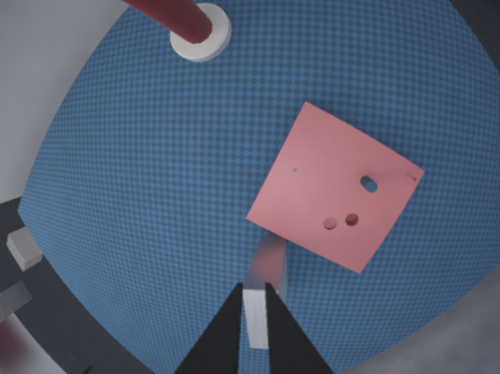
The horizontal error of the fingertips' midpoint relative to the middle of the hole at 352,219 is 10.6 cm.
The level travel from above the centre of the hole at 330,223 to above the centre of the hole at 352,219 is 3.1 cm.
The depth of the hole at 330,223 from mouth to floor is 0.7 cm.
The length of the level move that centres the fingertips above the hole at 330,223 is 8.3 cm.
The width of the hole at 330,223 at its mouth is 1.9 cm.
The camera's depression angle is 72°.
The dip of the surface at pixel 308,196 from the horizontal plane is 0°.
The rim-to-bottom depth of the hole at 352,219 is 1.9 cm.
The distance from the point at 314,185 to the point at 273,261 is 11.0 cm.
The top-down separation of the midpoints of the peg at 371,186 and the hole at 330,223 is 7.4 cm.
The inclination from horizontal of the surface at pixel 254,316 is 0°.
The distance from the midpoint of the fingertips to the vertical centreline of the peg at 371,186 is 11.0 cm.
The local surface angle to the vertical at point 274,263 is 0°.
